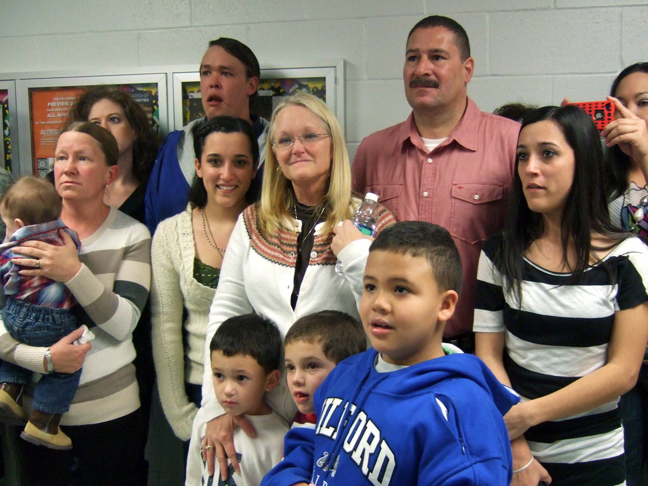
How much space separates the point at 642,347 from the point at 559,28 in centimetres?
142

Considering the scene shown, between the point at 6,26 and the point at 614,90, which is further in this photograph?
the point at 6,26

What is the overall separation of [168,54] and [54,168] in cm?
97

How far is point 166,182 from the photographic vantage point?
2.16 metres

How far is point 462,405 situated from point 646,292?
0.67 meters

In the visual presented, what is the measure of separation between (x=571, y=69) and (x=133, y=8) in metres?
1.95

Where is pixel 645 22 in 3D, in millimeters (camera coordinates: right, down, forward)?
(1264, -866, 2201)

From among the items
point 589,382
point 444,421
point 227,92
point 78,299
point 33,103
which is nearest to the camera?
point 444,421

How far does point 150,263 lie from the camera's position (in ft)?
6.28

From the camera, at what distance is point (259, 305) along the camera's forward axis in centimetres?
164

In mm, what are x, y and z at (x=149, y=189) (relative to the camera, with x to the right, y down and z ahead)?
(-680, -210, 2184)

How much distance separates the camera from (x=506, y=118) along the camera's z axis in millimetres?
1914

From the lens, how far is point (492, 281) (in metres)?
1.52

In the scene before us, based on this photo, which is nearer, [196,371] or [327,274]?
[327,274]

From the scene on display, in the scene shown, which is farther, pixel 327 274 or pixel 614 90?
pixel 614 90

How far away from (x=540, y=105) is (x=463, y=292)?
103 centimetres

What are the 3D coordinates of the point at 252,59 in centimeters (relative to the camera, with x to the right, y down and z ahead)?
(-30, -76, 232)

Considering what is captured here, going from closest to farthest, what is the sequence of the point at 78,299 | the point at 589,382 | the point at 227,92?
1. the point at 589,382
2. the point at 78,299
3. the point at 227,92

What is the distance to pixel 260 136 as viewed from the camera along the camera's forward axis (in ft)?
7.23

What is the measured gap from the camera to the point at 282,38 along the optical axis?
246 centimetres

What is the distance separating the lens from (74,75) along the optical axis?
2.60 meters

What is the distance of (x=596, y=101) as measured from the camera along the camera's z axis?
214cm

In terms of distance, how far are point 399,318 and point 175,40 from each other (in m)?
2.01
